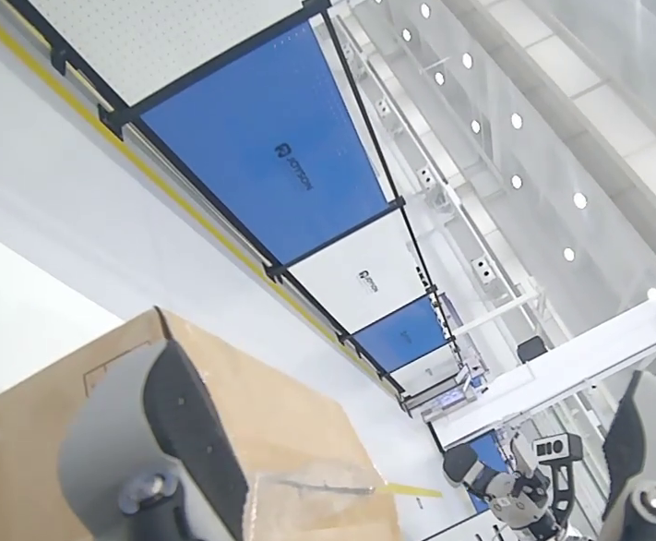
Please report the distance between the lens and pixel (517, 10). 6.844 m
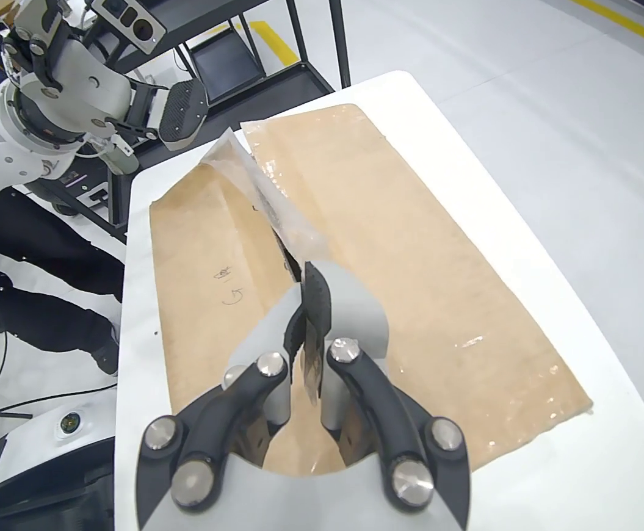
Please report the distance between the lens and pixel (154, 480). 0.059 m
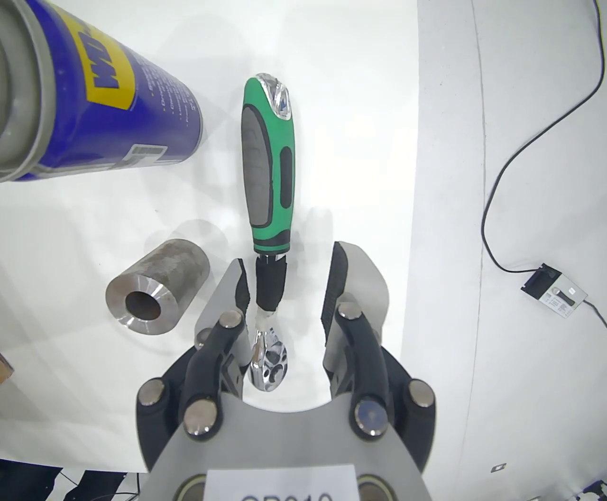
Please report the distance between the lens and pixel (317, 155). 0.133 m
